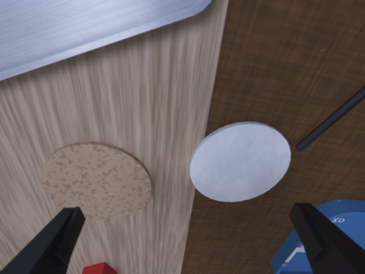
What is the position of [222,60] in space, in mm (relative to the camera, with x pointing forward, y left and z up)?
(130, -26, 49)

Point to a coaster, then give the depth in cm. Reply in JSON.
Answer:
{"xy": [96, 180], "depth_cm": 17.1}

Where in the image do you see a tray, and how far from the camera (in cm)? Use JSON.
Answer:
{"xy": [331, 212], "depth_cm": 20.6}

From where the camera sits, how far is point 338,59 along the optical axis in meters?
0.134

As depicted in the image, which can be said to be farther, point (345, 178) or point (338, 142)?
point (345, 178)

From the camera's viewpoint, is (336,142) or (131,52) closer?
(131,52)

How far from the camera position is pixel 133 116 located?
5.73 inches

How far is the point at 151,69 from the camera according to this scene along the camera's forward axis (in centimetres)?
12.9

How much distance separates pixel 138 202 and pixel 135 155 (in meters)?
0.053

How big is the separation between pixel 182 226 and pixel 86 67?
6.99 inches

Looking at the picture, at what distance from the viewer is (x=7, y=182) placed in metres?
0.172

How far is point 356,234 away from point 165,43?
30.9cm

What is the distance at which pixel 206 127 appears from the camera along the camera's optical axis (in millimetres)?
154

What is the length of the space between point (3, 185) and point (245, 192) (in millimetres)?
212

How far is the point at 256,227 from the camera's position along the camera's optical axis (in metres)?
0.232

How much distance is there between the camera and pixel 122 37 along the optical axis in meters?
0.108

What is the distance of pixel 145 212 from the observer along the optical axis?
0.203 m

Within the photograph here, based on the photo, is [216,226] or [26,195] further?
[216,226]

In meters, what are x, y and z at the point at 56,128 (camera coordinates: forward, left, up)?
(0.147, 0.091, 0.006)
